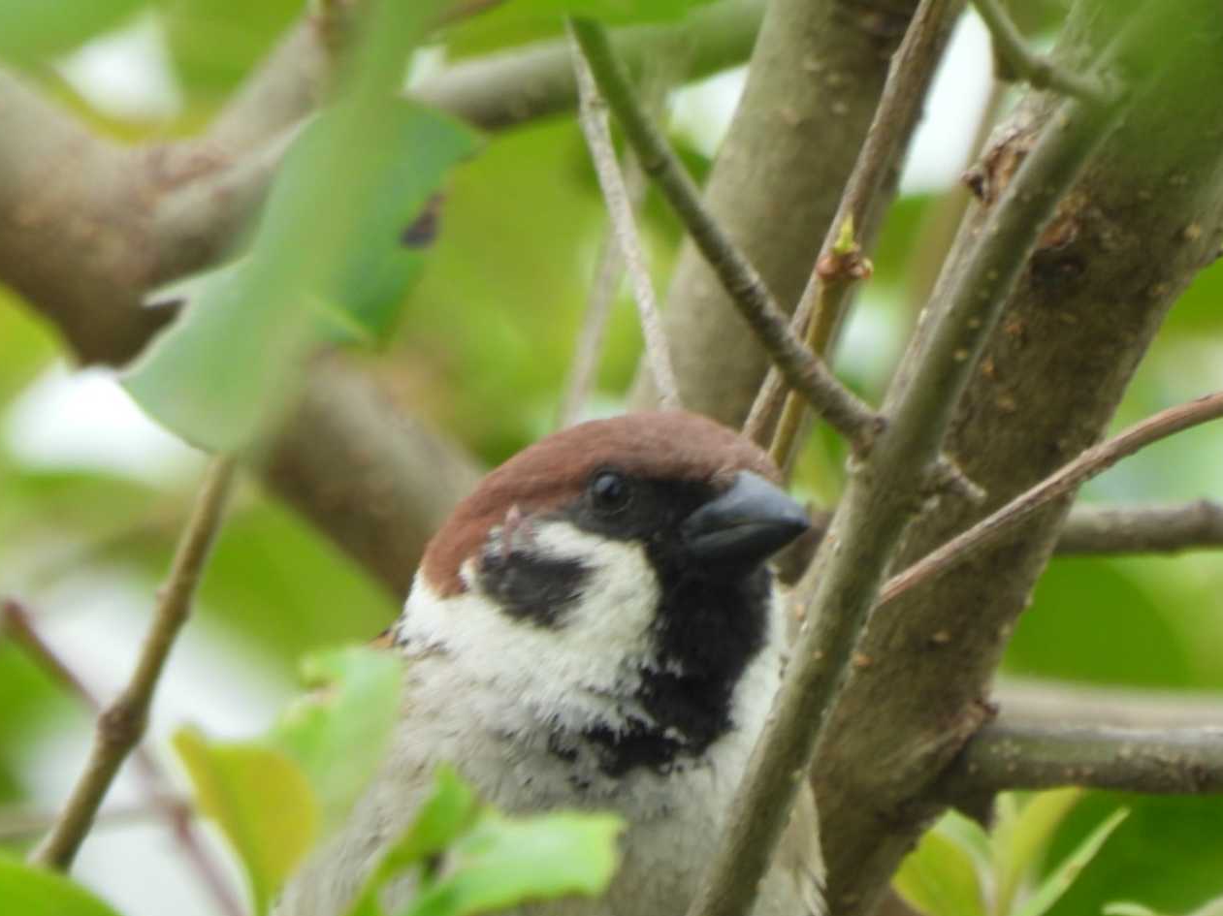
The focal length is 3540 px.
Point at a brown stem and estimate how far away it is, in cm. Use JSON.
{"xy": [722, 246], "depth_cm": 28.6}
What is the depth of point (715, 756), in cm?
39.3
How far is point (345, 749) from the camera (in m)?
0.250
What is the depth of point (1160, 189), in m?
0.338
